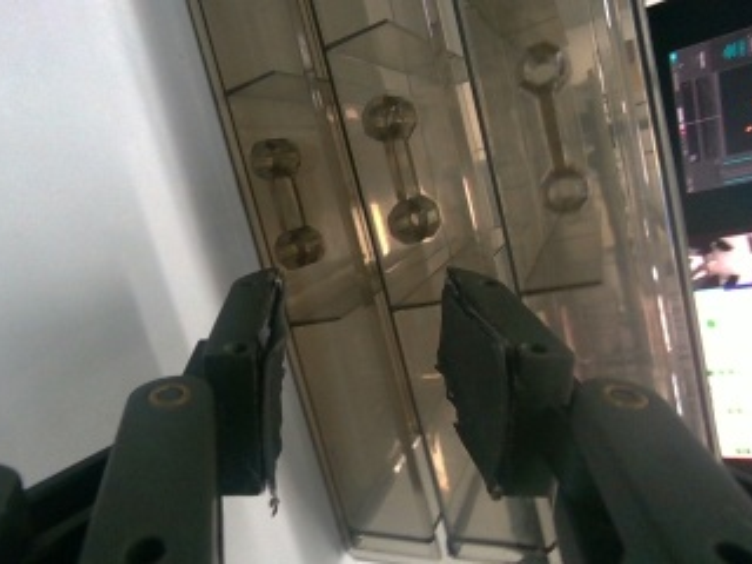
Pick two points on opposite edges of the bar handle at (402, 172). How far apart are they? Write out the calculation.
Real size ~ 3.8 cm
Endpoints: (383, 94), (420, 243)
Apparent size = sqrt((420 - 383)**2 + (243 - 94)**2) = 154 px
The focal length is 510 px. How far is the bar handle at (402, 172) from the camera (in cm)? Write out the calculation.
Depth = focal length * real size / apparent size = 510 * 3.8 / 154 = 12.6 cm
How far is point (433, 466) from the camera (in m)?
0.144
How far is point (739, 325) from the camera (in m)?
1.379
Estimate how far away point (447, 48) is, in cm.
11.7
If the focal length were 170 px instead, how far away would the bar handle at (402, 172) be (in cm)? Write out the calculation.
Depth = focal length * real size / apparent size = 170 * 3.8 / 154 = 4.2 cm
